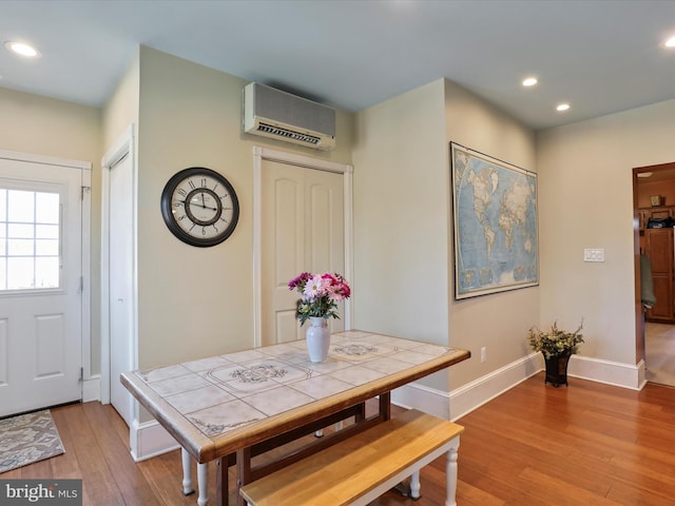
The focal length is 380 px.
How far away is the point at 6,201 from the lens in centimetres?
290

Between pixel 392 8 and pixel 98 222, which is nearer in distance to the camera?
pixel 392 8

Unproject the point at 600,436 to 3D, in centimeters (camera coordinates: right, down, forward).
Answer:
(176, 123, 252)

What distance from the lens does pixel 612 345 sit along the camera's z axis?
356cm

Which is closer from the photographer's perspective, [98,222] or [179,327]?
[179,327]

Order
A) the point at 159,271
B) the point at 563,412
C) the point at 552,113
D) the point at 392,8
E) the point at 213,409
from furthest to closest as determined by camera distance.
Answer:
the point at 552,113, the point at 563,412, the point at 159,271, the point at 392,8, the point at 213,409

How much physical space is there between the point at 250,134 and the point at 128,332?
162 cm

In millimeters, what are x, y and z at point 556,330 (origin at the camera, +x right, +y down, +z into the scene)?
(2147, 760, 3697)

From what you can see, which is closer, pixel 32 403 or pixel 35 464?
pixel 35 464

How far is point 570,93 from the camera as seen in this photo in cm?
309

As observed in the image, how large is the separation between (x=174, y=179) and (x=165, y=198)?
0.47ft

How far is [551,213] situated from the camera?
155 inches

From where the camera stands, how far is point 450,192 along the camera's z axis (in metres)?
2.86

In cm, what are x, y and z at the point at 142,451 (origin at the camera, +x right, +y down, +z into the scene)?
(-117, 119, 226)

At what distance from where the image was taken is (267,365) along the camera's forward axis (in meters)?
1.79

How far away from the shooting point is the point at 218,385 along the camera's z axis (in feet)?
4.99

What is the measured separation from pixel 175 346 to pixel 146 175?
110 centimetres

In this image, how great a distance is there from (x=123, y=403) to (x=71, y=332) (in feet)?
2.90

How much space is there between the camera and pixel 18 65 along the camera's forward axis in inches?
100

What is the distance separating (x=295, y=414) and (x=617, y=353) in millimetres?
3592

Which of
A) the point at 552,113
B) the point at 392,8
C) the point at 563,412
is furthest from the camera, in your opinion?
the point at 552,113

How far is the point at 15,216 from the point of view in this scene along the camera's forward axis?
2939 mm

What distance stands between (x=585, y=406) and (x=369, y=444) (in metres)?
2.33
